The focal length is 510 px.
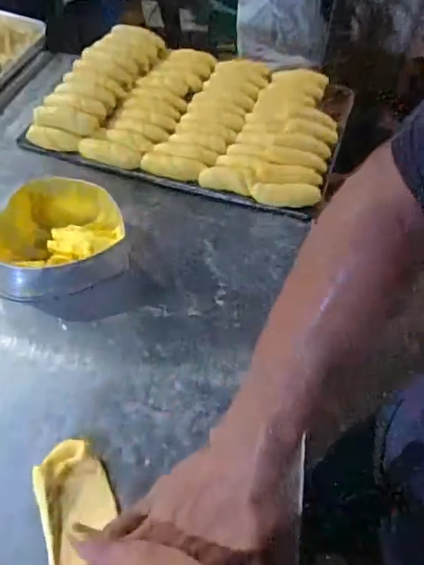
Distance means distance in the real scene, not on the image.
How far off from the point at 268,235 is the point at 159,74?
364mm

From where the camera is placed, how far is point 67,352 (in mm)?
533

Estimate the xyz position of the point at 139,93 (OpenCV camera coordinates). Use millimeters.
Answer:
(-113, -295, 786)

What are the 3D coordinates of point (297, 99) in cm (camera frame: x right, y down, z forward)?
(13.5, -28.9, 79.3)

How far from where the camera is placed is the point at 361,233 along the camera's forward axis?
363 millimetres

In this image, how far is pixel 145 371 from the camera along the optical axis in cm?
52.0

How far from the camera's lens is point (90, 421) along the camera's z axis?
0.490 metres

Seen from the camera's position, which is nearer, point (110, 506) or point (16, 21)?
point (110, 506)

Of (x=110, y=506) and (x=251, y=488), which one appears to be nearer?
(x=251, y=488)

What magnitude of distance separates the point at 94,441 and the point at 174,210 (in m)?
0.325

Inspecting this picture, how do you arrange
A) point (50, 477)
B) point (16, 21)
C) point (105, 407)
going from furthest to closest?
point (16, 21) > point (105, 407) > point (50, 477)

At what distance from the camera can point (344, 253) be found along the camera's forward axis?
1.208 ft

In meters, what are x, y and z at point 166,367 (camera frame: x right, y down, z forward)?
(-0.046, 0.087, 0.523)

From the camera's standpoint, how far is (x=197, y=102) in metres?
0.782

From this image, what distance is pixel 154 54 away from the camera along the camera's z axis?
0.850 meters

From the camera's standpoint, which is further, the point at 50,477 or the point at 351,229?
the point at 50,477

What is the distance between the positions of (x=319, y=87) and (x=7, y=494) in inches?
28.76

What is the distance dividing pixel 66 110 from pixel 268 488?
0.576 meters

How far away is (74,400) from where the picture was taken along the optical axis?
503mm

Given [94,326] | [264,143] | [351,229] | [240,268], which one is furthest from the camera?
[264,143]

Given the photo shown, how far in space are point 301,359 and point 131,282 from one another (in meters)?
0.267

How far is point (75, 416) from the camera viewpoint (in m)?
0.493

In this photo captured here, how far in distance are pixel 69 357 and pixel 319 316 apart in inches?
11.01
